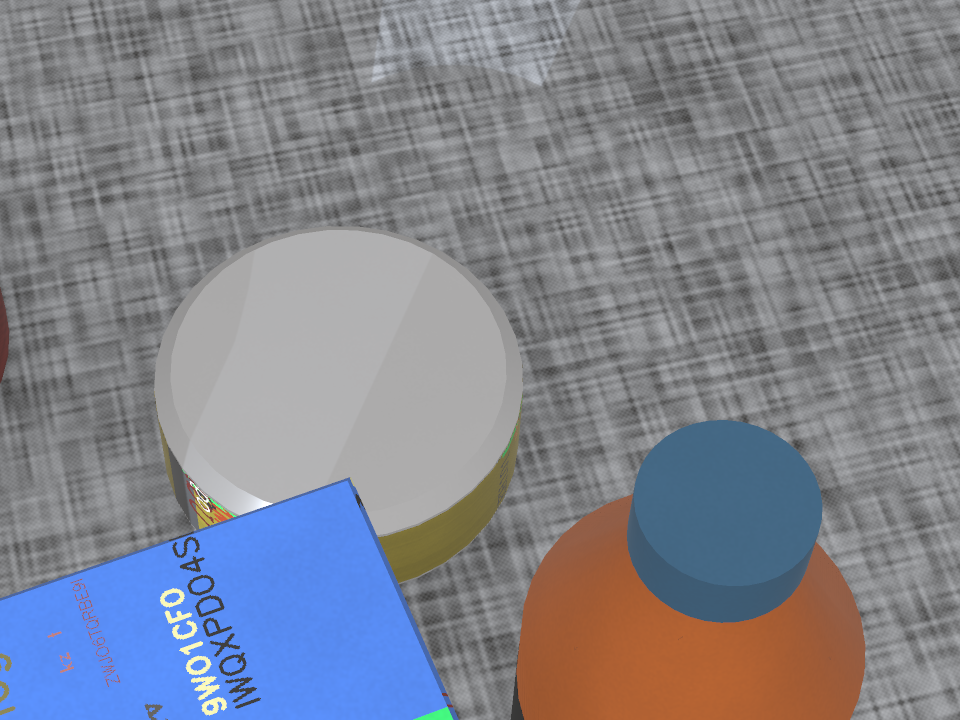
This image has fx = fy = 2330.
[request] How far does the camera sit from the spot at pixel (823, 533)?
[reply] I'd estimate 21.9 inches.
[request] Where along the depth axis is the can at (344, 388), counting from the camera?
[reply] Depth: 20.9 inches.
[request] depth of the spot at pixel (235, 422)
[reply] That's 20.7 inches.
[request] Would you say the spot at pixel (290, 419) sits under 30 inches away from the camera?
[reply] Yep.
